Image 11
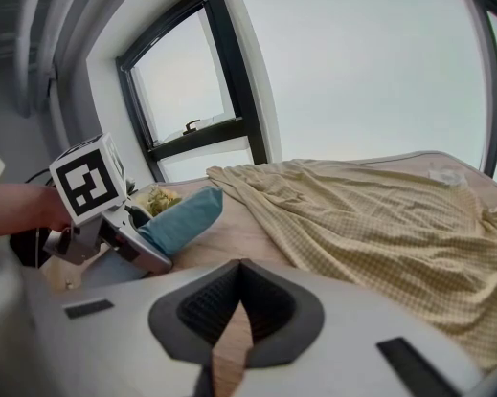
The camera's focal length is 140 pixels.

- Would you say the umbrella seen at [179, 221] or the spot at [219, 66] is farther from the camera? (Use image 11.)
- the spot at [219, 66]
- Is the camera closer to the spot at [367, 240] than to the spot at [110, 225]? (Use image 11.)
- no
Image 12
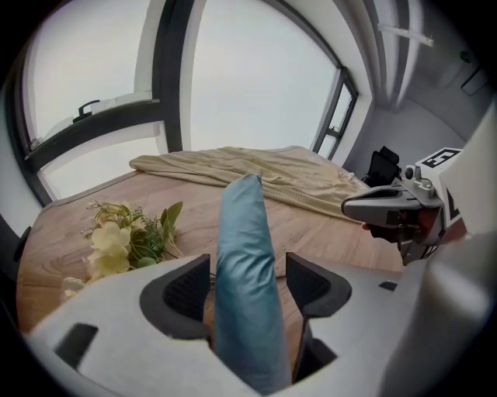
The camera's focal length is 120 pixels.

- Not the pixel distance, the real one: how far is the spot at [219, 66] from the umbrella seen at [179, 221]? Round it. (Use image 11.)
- approx. 85 cm
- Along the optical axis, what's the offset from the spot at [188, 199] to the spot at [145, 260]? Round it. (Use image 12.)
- approx. -11 cm
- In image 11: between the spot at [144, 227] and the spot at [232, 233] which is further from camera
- the spot at [232, 233]
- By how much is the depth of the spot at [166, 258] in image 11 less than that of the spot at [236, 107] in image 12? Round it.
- 46 cm
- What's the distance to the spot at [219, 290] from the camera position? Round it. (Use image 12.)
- approx. 8 cm
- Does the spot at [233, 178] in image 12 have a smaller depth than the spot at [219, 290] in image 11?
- no
